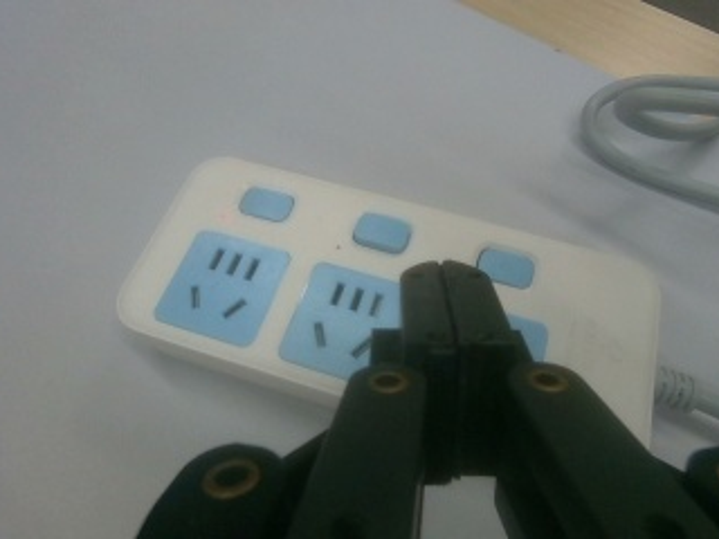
Question: Depth check: which is nearer the camera, the small blue button seen at (380,232) or point (95,171)?
Answer: small blue button seen at (380,232)

Question: Depth check: which is nearer the camera, point (506,443) or point (228,225)?
Answer: point (506,443)

Question: Depth check: which is nearer the camera, point (365,308) or point (670,295)?
Answer: point (365,308)

Question: Determine the distance from point (95,171) to the small blue button seen at (380,232). (in m)
Answer: 0.139

Question: Estimate how far from the lens point (149,504) is. (in m)
Answer: 0.160

Question: What's the distance to point (270,299) from the camera position, in m?
Answer: 0.156

Question: Let me check the distance from point (149,504) to point (670,295). (in m)
Answer: 0.198

